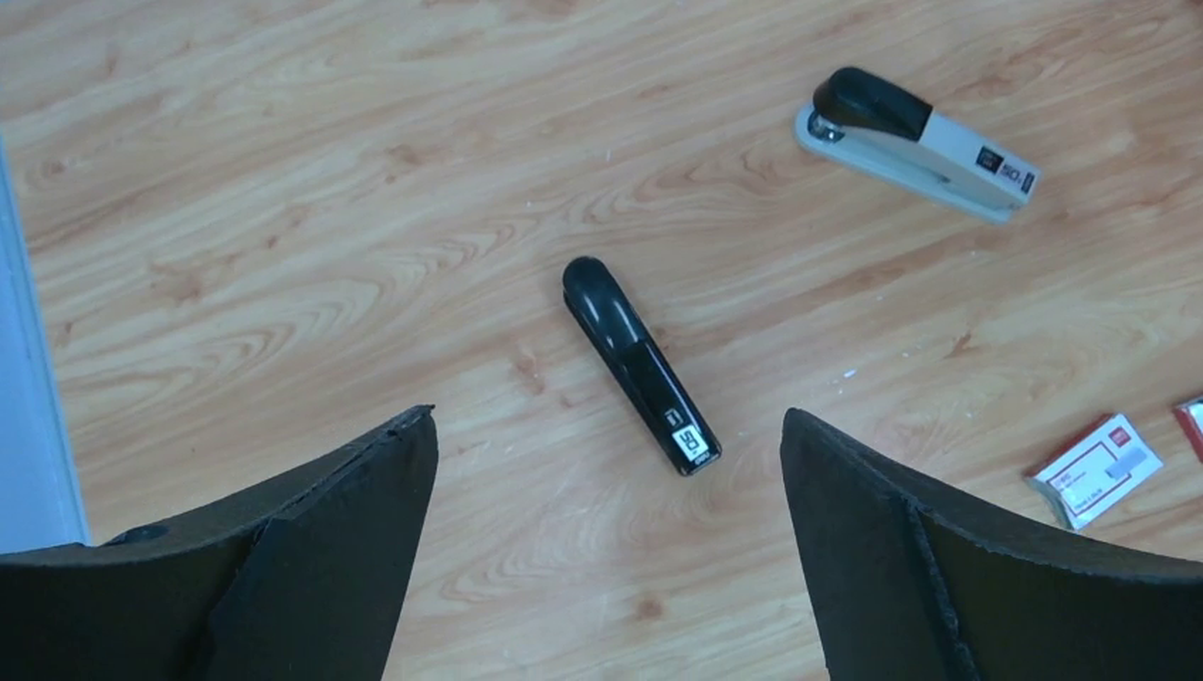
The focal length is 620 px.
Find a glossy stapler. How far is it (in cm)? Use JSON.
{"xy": [870, 126], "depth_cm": 37.0}
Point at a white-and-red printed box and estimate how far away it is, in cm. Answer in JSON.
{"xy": [1108, 461], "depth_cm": 36.9}
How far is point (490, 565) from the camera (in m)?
0.397
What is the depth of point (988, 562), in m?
0.069
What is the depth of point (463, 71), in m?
0.444
